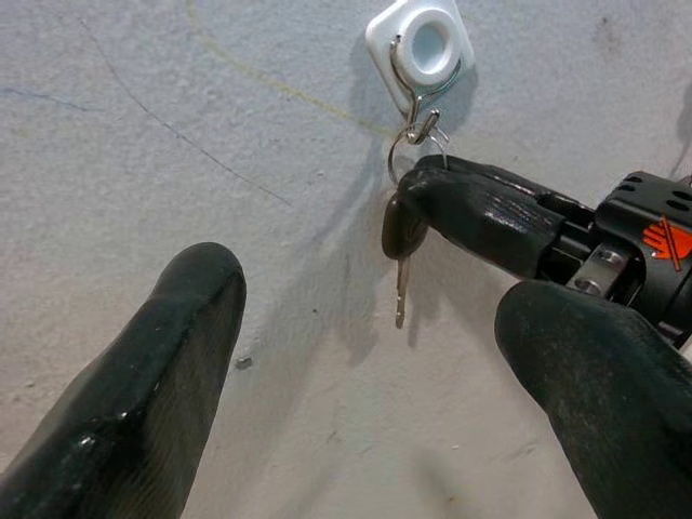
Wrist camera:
Query: Tell me how far into the scene the dark-headed key at (398, 245) sits, measured from the camera. (in cm) Reply in plain English.
Result: The depth is 20.9 centimeters.
Query: Estimate the real-world distance between the dark-headed key at (398, 245) and the surface at (520, 158). (in cm) Reply in plain English.
Result: About 8.7 centimeters.
Query: For this image, is the surface at (393, 231) less than 30 centimeters away from the camera?
Result: Yes.
Query: For the surface at (504, 476) and the surface at (220, 217), which is farther from the camera? Reply in plain English.
Result: The surface at (504, 476) is the more distant one.
Query: Depth order question: does the surface at (332, 240) come after the surface at (611, 314) going away from the camera?
Result: Yes.
